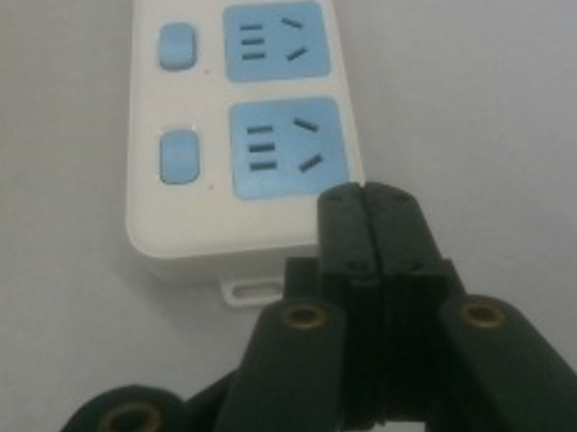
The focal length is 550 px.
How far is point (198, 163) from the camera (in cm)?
16.3
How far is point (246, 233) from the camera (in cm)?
15.4
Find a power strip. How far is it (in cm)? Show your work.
Position in the image: (243, 123)
Edges: (133, 97), (348, 97)
Span in the image = 348 − 133 = 215 px
Physical span ≈ 6.9 cm
Distance = focal length × physical span ÷ span in the image = 550 × 6.9 ÷ 215 = 17.7 cm
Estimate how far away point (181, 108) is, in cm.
17.2
